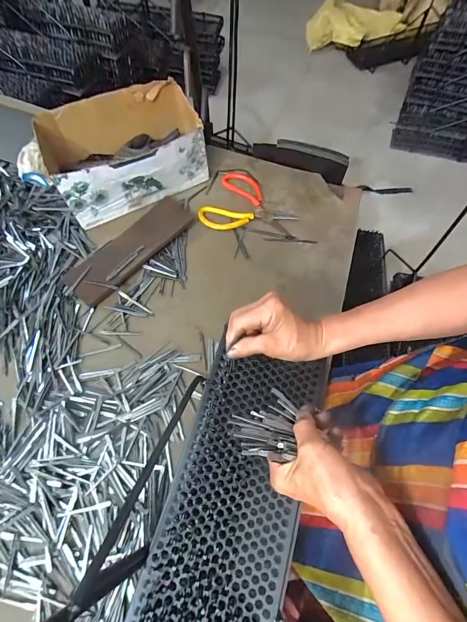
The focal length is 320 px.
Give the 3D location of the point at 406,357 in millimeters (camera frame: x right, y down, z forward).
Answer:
(244, 69, 457)

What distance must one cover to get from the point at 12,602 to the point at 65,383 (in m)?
0.269

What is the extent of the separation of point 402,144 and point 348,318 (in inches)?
57.55

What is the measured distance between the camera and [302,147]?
669 millimetres

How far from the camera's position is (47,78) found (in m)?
0.979

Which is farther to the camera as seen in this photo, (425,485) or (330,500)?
(425,485)

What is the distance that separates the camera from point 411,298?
0.357 m

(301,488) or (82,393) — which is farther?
(82,393)

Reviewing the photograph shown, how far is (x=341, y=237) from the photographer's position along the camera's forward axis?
0.625 m

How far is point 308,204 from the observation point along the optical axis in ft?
2.169

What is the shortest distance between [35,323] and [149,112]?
19.31 inches

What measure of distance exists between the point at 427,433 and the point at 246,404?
196 mm

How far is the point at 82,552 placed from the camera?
366mm

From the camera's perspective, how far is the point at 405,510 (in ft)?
0.985

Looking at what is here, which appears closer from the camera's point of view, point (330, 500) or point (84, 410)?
point (330, 500)

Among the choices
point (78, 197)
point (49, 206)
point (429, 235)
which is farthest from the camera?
point (429, 235)

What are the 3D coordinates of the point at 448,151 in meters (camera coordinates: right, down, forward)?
(0.887, -0.649, 1.425)

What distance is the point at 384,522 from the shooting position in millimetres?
245

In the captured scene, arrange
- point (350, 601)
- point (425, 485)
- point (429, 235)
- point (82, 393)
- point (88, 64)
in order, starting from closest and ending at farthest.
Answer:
1. point (425, 485)
2. point (350, 601)
3. point (82, 393)
4. point (88, 64)
5. point (429, 235)

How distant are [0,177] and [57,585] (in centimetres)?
74.7

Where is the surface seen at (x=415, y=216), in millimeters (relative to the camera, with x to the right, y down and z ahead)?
(707, -357, 1317)

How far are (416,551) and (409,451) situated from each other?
102 millimetres

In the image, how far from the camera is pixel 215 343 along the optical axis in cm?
51.4
